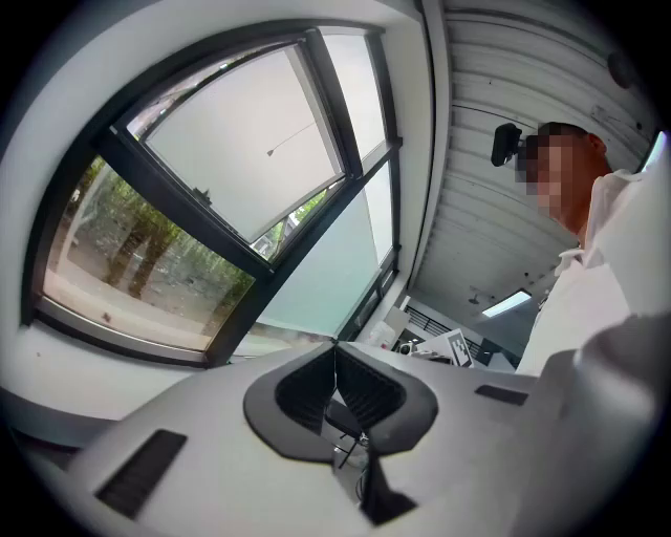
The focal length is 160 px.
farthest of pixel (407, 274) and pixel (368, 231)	pixel (407, 274)
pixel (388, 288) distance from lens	329 centimeters
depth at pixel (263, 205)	85 centimeters
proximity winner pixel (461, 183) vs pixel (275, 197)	pixel (275, 197)
